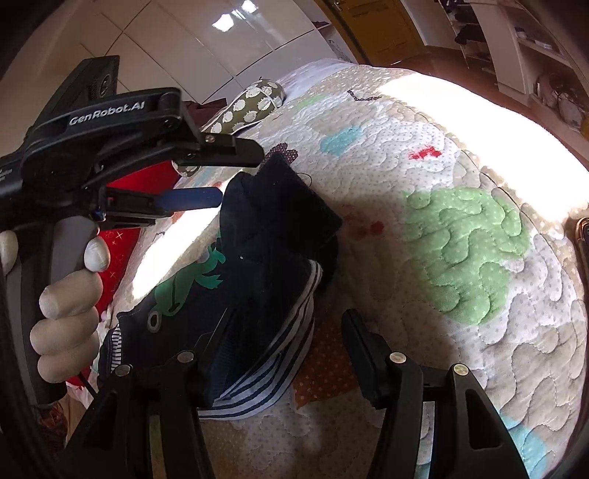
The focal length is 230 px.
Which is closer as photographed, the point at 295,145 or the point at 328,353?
the point at 328,353

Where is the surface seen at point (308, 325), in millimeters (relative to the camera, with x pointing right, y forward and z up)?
(10, 120, -39)

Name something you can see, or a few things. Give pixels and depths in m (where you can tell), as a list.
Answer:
- red bolster (124,251): 0.584 m
- pants (257,258)

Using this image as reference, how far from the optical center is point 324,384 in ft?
0.338

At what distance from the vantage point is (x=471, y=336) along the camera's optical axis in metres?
0.073

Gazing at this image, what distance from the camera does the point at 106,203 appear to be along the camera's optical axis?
0.391 feet

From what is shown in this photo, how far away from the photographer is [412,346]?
89 mm

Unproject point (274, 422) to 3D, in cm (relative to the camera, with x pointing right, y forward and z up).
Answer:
(-0.9, 10.3, -9.6)

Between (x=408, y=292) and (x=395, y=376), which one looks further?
(x=408, y=292)

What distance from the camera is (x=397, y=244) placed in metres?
0.123

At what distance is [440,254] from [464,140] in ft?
0.359

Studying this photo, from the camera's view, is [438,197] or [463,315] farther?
[438,197]

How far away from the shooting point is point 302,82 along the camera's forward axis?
625mm

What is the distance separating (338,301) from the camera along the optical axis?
128mm

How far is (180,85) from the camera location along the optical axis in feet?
4.822

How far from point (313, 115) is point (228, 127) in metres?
0.330

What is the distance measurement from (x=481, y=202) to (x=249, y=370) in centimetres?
17.1

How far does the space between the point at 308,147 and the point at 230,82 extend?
1.938 metres
